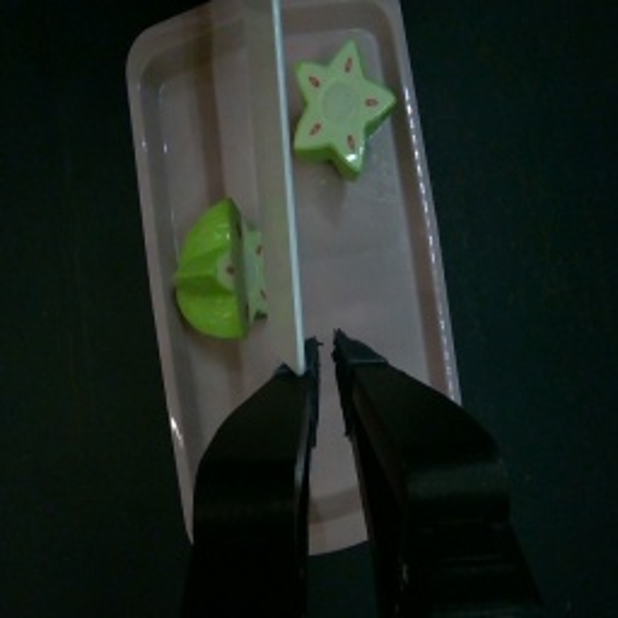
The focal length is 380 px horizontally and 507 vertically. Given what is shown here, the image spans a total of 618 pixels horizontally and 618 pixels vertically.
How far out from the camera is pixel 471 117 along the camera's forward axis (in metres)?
0.204

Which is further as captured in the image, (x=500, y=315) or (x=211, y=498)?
(x=500, y=315)

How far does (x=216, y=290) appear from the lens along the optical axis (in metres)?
0.168

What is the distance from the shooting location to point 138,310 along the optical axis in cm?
20.2

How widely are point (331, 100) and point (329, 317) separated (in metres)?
0.079

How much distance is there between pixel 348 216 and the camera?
0.201 meters

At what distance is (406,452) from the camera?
0.074 metres

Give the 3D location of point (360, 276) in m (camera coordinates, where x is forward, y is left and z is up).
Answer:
(0.200, -0.026, 0.012)

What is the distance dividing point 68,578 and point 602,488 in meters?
0.278

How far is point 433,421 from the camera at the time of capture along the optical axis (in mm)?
83

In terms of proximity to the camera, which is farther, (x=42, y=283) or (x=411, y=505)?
(x=42, y=283)

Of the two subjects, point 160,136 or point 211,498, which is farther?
point 160,136

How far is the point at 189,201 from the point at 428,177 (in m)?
0.126

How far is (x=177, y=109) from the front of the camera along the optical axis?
205mm

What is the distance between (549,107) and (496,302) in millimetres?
86

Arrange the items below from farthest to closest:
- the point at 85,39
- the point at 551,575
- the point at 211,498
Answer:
1. the point at 85,39
2. the point at 551,575
3. the point at 211,498

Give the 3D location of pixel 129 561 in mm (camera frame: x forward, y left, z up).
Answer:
(195, 95, -99)

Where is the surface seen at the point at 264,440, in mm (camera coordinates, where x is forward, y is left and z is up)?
(80, 10, -21)

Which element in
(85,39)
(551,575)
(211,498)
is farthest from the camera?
(85,39)

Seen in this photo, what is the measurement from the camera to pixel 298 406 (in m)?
0.094

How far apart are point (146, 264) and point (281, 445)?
0.507 feet

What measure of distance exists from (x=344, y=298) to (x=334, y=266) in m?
0.013

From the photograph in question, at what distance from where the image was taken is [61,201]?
206mm
